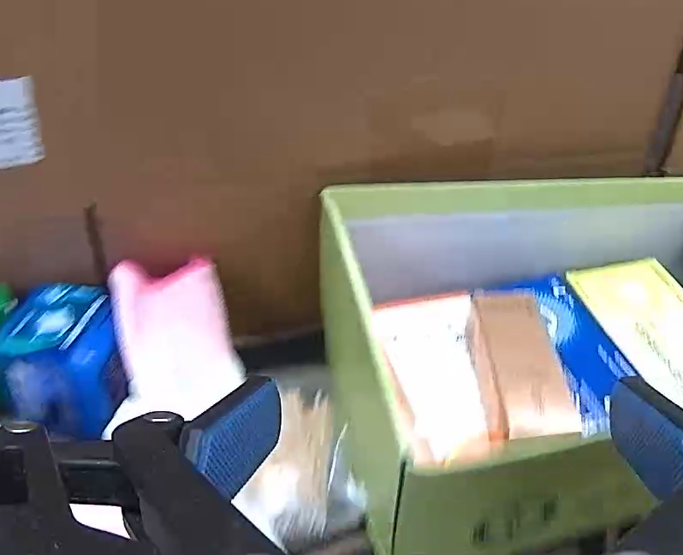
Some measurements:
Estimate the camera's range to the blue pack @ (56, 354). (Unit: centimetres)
I'd say 25.6 centimetres.
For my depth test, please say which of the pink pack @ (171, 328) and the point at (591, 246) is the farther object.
That would be the point at (591, 246).
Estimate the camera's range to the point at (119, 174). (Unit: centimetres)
It's 28.3 centimetres away.
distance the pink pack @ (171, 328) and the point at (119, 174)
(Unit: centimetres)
approx 7.5 centimetres
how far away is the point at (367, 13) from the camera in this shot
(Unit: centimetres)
Approximately 26.8 centimetres.
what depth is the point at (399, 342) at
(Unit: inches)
11.4 inches.
